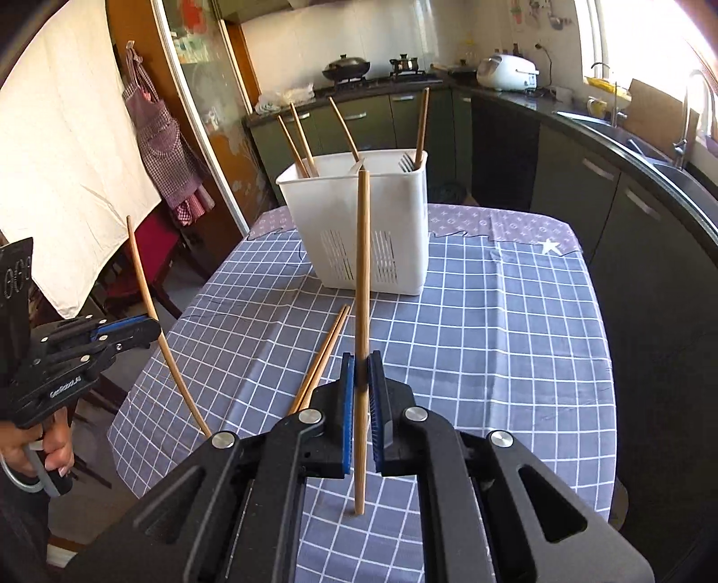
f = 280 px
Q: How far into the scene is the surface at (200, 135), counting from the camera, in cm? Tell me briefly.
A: The camera is separated from the surface at (200, 135) by 90.6 centimetres.
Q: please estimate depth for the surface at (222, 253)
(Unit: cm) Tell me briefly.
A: Along the camera's viewing axis, the surface at (222, 253) is 144.9 centimetres out.
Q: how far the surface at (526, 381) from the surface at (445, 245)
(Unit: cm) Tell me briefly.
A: The surface at (526, 381) and the surface at (445, 245) sit about 21.6 centimetres from each other.
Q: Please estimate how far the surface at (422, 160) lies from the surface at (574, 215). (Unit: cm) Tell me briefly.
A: A string stretched from the surface at (422, 160) to the surface at (574, 215) would measure 80.5 centimetres.
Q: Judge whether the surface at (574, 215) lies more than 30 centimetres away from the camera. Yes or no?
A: yes
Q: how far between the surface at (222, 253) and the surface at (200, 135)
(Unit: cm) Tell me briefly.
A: Straight-line distance, the surface at (222, 253) to the surface at (200, 135): 70.9 centimetres.
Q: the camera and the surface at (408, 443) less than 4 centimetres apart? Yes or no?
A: no
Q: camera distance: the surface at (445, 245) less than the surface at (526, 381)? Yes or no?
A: no
